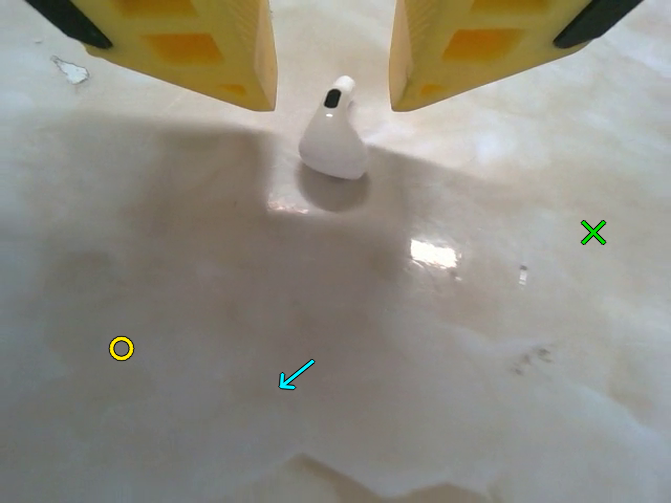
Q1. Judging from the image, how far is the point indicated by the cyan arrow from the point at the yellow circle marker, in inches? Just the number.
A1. 1.2

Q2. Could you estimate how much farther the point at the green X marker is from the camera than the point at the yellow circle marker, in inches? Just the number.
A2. 1.1

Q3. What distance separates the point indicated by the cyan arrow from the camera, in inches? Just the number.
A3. 3.0

